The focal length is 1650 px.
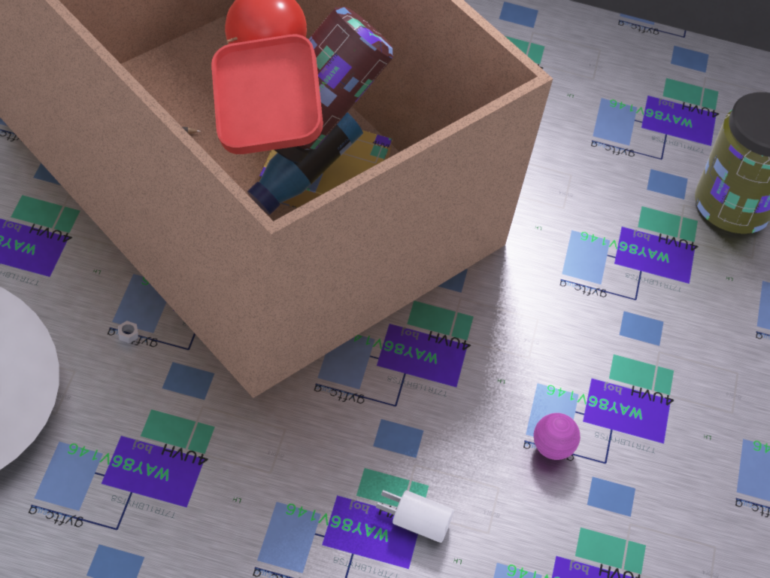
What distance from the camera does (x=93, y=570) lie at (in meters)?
1.301

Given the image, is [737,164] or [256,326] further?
[737,164]

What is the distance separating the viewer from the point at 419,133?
1.570 meters

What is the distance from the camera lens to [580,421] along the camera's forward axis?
144.7cm

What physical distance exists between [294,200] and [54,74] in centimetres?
25.3

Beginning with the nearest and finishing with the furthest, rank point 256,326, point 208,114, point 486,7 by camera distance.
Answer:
point 256,326 → point 208,114 → point 486,7

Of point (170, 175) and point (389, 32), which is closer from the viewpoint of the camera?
point (170, 175)

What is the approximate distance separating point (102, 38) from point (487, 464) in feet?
1.846

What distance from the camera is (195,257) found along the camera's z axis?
54.19 inches

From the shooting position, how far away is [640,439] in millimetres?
1443

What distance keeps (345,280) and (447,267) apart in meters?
0.151

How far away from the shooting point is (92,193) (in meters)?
1.488

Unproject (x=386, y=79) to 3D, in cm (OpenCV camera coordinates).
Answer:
(0.1, -19.9, 157.2)

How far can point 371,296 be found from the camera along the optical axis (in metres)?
1.440

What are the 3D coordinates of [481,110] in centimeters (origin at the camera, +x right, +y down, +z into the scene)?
(7.9, -14.6, 135.6)

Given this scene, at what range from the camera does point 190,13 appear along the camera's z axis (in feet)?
5.448

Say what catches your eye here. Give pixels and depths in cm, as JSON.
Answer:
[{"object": "ball", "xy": [556, 436], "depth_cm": 139.0}, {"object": "plug", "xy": [419, 515], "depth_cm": 133.9}]

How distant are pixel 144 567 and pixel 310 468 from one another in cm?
16.4
